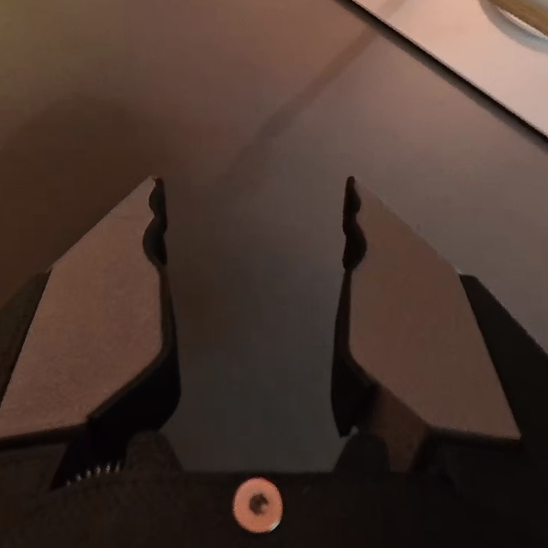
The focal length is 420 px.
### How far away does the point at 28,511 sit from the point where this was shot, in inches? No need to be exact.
2 inches

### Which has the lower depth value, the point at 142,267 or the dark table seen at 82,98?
the point at 142,267

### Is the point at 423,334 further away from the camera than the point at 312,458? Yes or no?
no

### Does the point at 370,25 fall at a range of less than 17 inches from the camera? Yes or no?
yes

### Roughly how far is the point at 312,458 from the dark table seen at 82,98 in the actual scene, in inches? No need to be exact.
7 inches

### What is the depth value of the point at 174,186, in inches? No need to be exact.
7 inches

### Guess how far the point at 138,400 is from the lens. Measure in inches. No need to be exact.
3 inches

